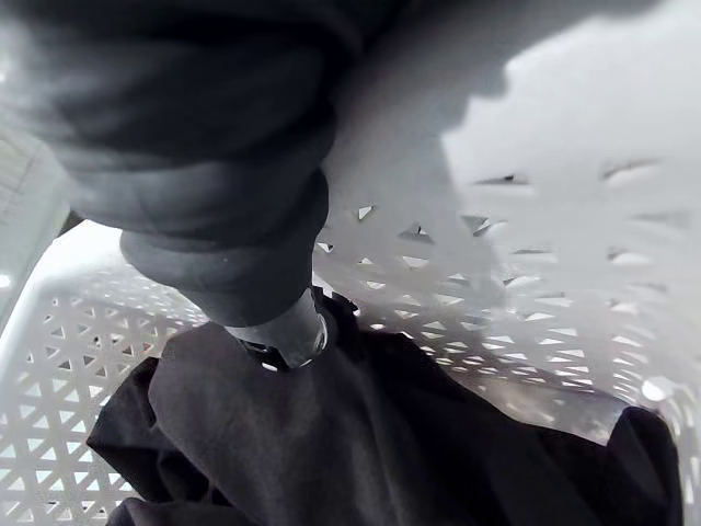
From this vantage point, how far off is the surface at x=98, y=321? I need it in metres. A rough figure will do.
about 0.20 metres
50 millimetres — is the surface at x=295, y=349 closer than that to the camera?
no
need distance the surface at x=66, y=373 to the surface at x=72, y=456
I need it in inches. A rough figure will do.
about 2 inches
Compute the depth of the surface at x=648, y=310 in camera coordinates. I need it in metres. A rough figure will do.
about 0.08 metres
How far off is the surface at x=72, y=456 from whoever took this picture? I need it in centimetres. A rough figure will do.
about 18 centimetres
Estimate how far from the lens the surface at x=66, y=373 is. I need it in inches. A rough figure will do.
about 7 inches
